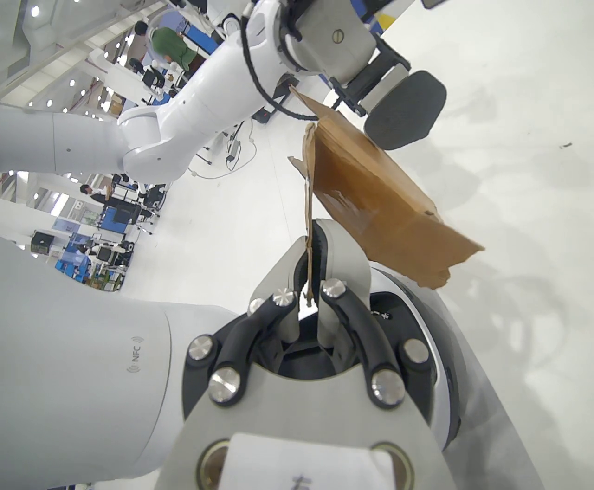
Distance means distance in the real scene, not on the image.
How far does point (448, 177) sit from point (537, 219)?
0.367 feet

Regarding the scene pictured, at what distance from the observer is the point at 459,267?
0.268 meters

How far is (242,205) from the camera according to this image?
6.712ft

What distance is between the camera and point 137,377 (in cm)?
21.5

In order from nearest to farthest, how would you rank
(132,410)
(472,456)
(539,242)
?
(132,410)
(539,242)
(472,456)

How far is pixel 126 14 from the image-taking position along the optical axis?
428.5 cm

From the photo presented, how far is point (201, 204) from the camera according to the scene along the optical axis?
2.692 m

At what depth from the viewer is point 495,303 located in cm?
23.4

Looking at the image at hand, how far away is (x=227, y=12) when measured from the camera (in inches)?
74.32

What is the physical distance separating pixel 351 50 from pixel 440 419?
2.335ft

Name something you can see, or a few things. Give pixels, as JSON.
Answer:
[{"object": "carton", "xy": [371, 195]}]

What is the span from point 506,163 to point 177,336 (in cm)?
46.3

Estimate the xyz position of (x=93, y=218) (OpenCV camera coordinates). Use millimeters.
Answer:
(-4025, -222, 3959)

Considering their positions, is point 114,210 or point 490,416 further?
point 114,210

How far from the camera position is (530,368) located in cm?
19.8

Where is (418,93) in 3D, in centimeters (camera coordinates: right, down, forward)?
(8.4, -10.0, 16.2)

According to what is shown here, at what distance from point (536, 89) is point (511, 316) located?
0.289 m
